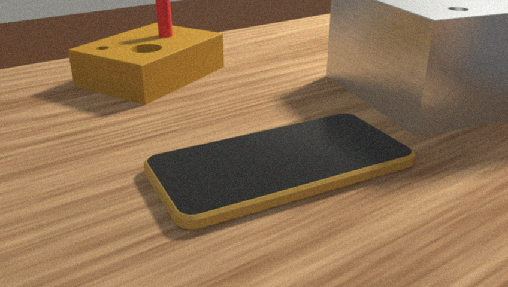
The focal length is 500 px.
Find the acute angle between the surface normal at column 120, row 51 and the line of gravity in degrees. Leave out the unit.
0
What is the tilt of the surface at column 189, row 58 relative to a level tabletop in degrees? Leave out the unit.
90
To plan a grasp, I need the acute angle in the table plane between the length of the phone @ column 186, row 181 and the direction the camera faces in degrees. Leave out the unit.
63
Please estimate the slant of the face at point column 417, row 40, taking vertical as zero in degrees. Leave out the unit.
0
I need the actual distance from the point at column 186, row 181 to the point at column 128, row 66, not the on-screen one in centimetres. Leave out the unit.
14
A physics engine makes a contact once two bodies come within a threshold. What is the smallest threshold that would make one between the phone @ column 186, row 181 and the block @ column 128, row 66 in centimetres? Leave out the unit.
9
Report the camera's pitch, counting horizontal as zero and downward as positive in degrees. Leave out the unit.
27
